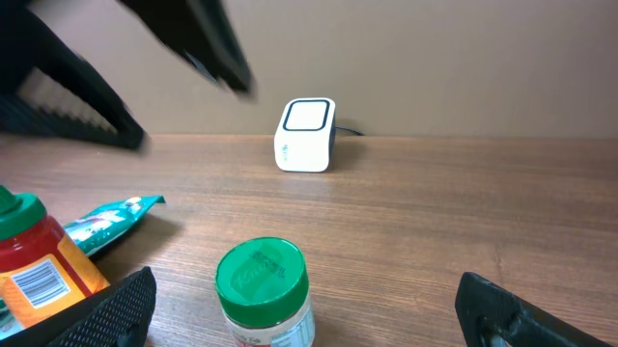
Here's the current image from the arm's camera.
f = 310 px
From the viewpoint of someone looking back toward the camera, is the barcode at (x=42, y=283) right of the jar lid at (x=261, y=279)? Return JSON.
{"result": "yes"}
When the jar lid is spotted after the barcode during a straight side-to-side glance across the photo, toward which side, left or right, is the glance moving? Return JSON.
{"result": "right"}
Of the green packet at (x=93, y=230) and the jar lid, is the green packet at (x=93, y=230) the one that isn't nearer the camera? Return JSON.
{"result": "yes"}
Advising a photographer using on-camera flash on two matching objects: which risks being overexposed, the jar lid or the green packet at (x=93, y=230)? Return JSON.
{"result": "the jar lid"}
